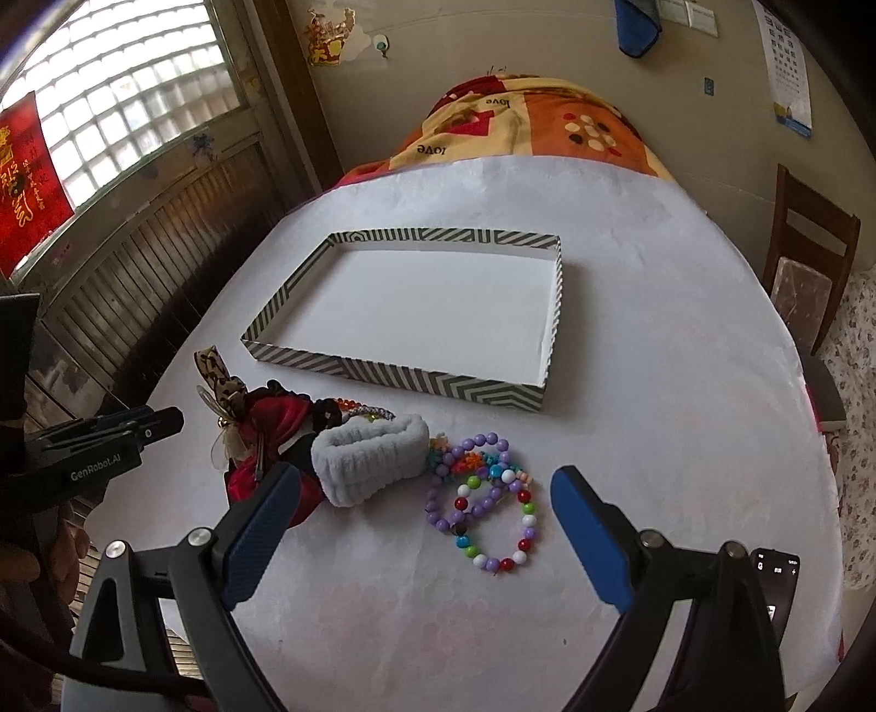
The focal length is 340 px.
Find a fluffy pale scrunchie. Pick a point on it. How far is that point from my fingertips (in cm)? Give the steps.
Where the fingertips would meet: at (425, 466), depth ≈ 12.9 cm
Fluffy pale scrunchie: at (360, 455), depth ≈ 20.3 cm
Forward = object depth - fingertip depth = 20.3 - 12.9 = 7.4 cm
Right of the fingertips ≈ -4.0 cm
Down from the fingertips ≈ 1.4 cm
Distance = √(forward² + right² + down²) = √(7.4² + (-4.0)² + 1.4²) = 8.5 cm
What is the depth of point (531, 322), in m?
0.325
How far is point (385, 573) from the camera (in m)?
0.208
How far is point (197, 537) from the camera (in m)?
0.064
